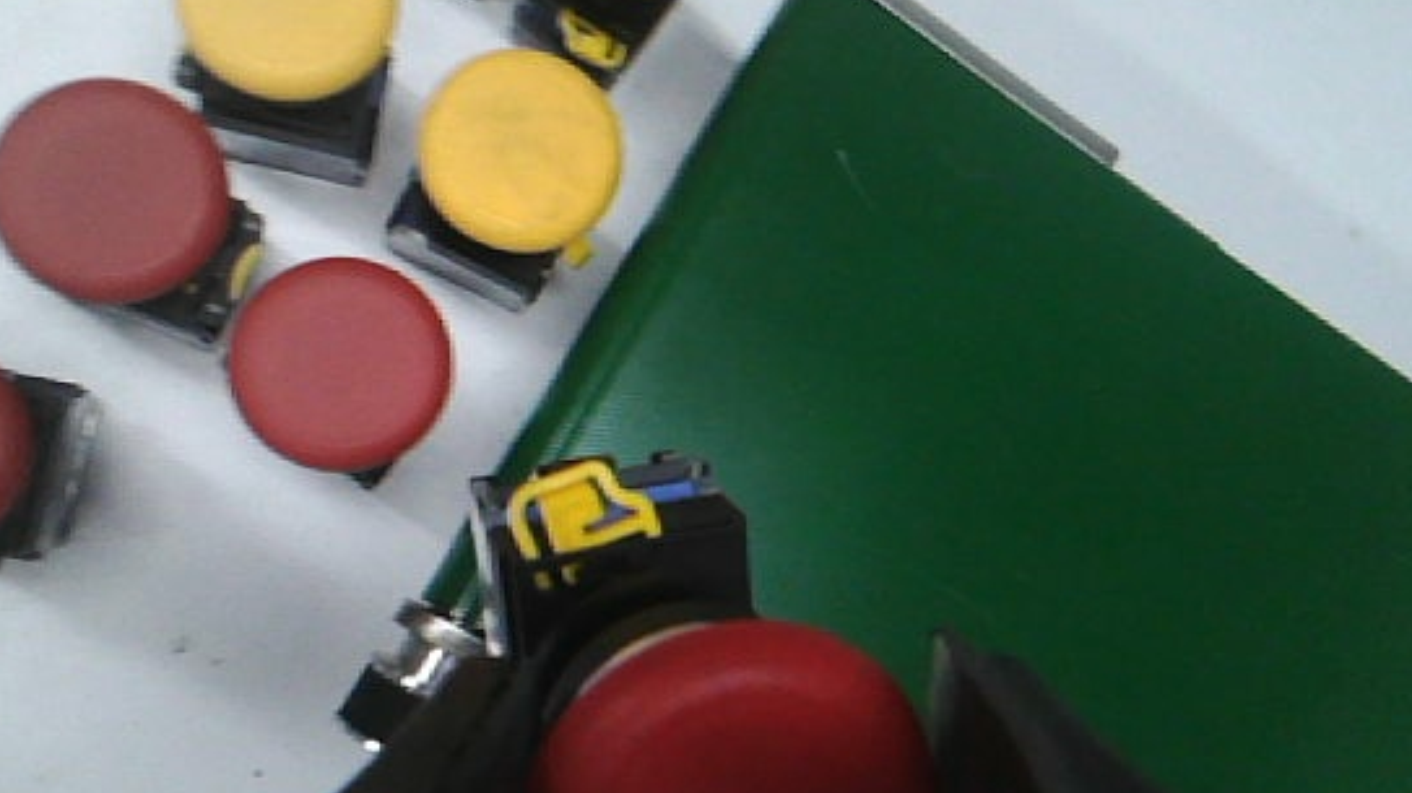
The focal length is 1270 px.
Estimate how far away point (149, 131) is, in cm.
21.8
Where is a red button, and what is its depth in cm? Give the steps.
Location: (105, 170)
Endpoints: (29, 271), (189, 111)
Size in pixels = √((189 - 29)² + (271 - 111)²) = 226 px
Real size ≈ 3.8 cm
Depth = focal length × real size / size in pixels = 1270 × 3.8 / 226 = 21.4 cm
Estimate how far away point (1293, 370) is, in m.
0.288
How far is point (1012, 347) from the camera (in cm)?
26.9
